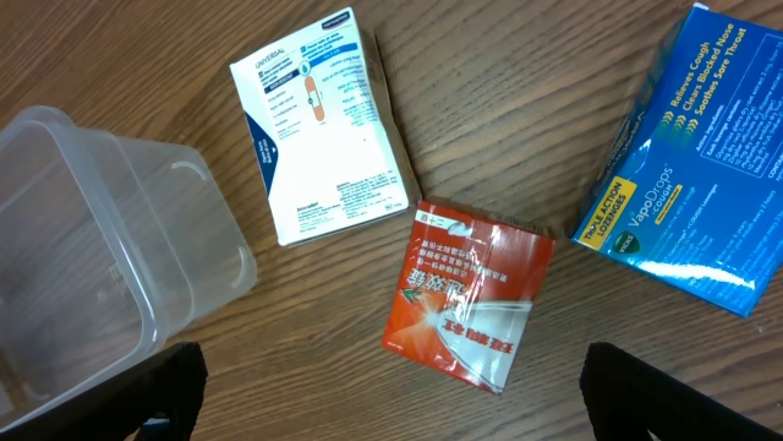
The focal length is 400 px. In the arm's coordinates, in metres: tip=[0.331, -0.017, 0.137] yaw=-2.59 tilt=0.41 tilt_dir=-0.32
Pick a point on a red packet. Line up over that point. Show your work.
Red packet: pixel (477, 261)
Where the gripper would land: (450, 261)
Gap right in the picture ≈ 0.014 m
Gap up in the picture ≈ 0.002 m
Picture right, in the arm's axes = (cos(yaw), sin(yaw)) = (cos(-2.59), sin(-2.59)) = (-0.852, -0.524)
Picture up, in the arm's axes = (-sin(yaw), cos(yaw)) = (0.524, -0.852)
Move = gap right × picture right + gap up × picture up = 0.014 × (-0.852, -0.524) + 0.002 × (0.524, -0.852) = (-0.011, -0.009) m
New position = tip + move = (0.331, -0.017) + (-0.011, -0.009) = (0.320, -0.026) m
Distance to move = √((-0.011)² + (-0.009)²) = 0.014 m
Already lined up (within 0.02 m)? 0.014 < 0.02, so yes
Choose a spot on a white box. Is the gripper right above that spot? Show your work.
White box: pixel (340, 184)
Where the gripper would land: (450, 261)
Gap right in the picture ≈ -0.058 m
Gap up in the picture ≈ 0.039 m
Picture right, in the arm's axes = (cos(yaw), sin(yaw)) = (cos(-2.59), sin(-2.59)) = (-0.852, -0.524)
Picture up, in the arm's axes = (-sin(yaw), cos(yaw)) = (0.524, -0.852)
Move = gap right × picture right + gap up × picture up = -0.058 × (-0.852, -0.524) + 0.039 × (0.524, -0.852) = (0.070, -0.003) m
New position = tip + move = (0.331, -0.017) + (0.070, -0.003) = (0.401, -0.020) m
Distance to move = √(0.070² + (-0.003)²) = 0.070 m
Lined up (within 0.02 m)? 0.070 ≥ 0.02, so no
